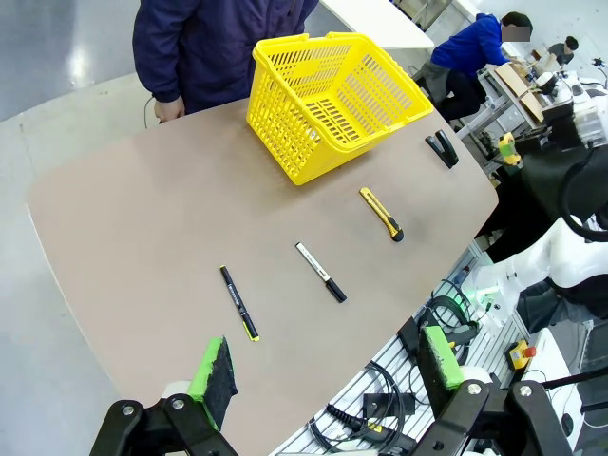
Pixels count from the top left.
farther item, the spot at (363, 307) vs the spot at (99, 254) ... The spot at (363, 307).
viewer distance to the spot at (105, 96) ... 157 centimetres.
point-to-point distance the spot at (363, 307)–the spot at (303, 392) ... 20 centimetres.
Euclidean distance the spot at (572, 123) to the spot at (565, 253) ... 38 centimetres.
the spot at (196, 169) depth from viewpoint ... 61 centimetres.
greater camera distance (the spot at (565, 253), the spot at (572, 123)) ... The spot at (565, 253).
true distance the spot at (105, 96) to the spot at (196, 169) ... 143 centimetres.
